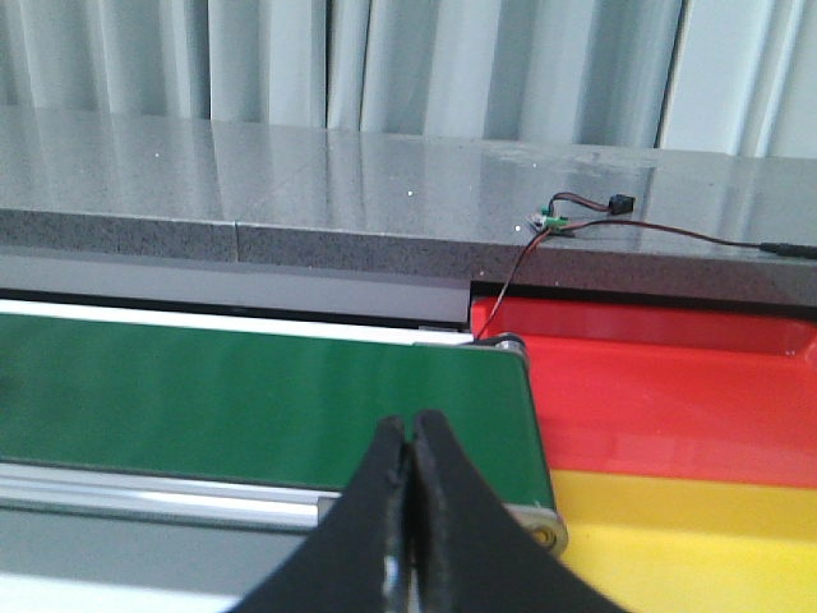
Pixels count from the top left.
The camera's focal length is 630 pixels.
(1) how to center the jaws on the yellow tray at (695, 542)? left or right, up or down, how much
Report lengths in inches.
Solution: 6.5 inches to the right / 7.7 inches down
(2) Depth reading at the yellow tray at (695, 542)? Report lengths in inches.
Solution: about 14.5 inches
